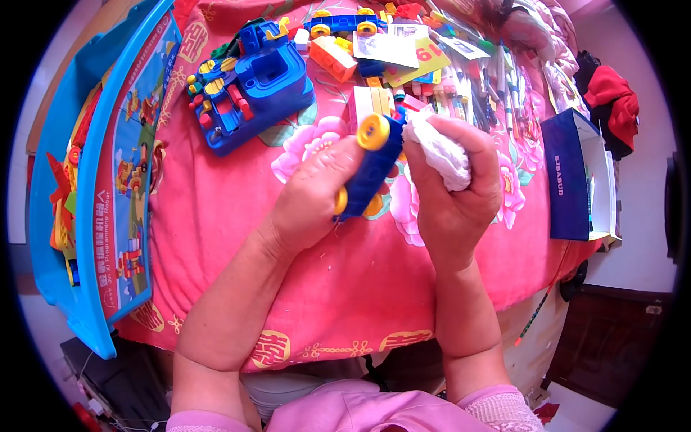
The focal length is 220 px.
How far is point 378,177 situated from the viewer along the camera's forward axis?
18.4cm

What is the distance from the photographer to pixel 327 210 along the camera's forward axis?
0.539 feet

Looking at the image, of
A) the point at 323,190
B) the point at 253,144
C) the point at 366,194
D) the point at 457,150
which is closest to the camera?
the point at 457,150

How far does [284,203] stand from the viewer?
164mm

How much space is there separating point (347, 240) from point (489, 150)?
15.7 cm

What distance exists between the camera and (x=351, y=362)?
2.014ft

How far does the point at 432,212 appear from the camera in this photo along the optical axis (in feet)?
0.466

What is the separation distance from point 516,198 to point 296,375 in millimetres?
563

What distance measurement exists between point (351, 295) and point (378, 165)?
0.135m

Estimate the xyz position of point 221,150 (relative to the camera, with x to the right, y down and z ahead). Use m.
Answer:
(-0.135, -0.064, 0.207)

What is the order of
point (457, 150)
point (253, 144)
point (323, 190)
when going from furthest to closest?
point (253, 144)
point (323, 190)
point (457, 150)

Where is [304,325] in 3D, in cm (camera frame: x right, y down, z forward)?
(-4.5, 12.7, 21.5)

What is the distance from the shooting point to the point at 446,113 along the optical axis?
0.251 meters

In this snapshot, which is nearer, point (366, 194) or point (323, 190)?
point (323, 190)

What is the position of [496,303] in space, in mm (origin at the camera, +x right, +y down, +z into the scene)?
(236, 148, 261)

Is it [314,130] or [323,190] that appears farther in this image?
[314,130]

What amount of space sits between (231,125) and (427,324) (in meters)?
0.329

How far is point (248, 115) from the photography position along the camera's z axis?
19.9 cm

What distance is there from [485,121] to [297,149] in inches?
10.35

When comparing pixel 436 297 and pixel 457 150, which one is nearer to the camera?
pixel 457 150

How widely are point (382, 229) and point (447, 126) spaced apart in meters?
0.131

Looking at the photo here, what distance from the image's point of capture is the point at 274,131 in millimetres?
231

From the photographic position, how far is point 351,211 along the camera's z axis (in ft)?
0.662
